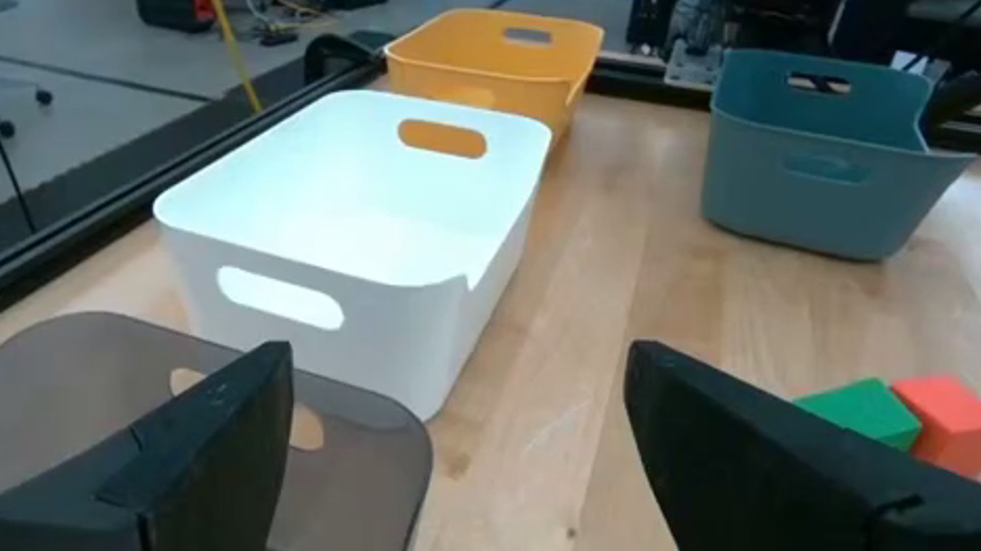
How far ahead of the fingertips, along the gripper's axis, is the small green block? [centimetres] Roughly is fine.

Around 15 cm

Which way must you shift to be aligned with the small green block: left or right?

Right

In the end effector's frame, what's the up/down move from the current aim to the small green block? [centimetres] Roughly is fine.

Down 10 cm

